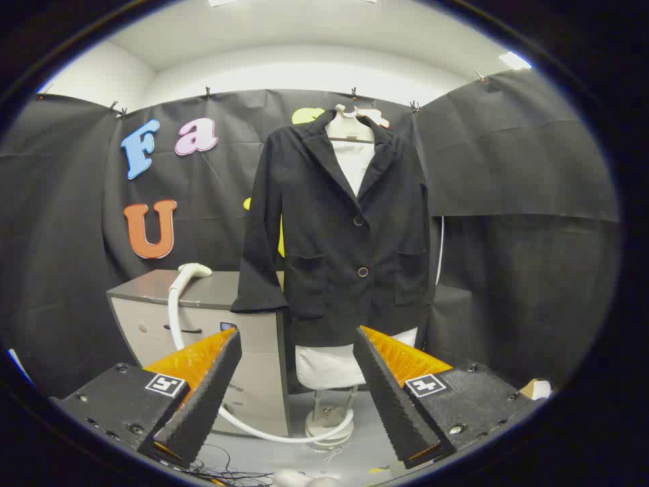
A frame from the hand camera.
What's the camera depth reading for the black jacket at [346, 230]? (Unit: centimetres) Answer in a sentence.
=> The estimated depth of the black jacket at [346, 230] from the camera is 46.7 cm.
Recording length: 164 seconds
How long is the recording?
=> 164 seconds
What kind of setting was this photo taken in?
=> It is an indoor area with black fabric hung around the walls under a white ceiling.
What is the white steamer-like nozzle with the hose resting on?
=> It is resting on top of the grey cabinet.
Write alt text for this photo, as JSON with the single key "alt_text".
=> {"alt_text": "A black jacket hanging in front of a black curtain, with a grey cabinet, colourful letters and two gripper jaws in view"}
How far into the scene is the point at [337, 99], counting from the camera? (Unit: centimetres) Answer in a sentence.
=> Along the camera's viewing axis, the point at [337, 99] is 89.4 cm out.
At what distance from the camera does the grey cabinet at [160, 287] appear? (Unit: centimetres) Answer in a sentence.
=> In this image, the depth of the grey cabinet at [160, 287] is roughly 47.1 cm.
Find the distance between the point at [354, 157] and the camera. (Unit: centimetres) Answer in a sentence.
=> In camera coordinates, the point at [354, 157] has a depth of 49.7 cm.
